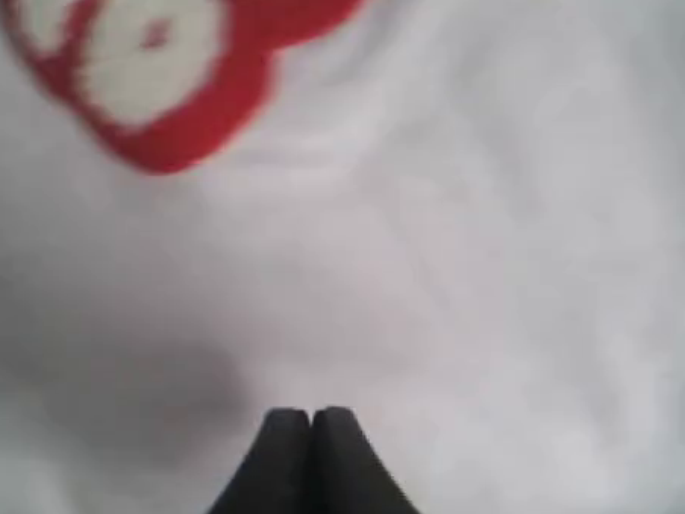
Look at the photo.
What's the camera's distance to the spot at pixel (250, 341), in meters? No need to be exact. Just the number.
0.17
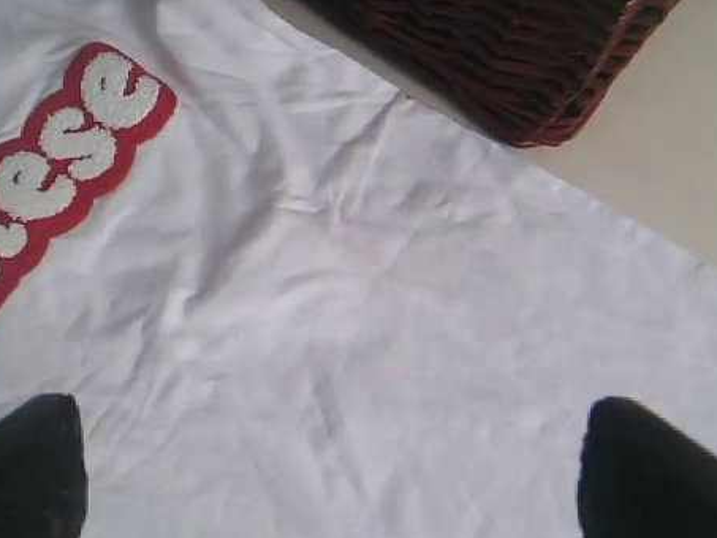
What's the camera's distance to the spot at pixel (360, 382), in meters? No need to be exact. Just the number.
0.40
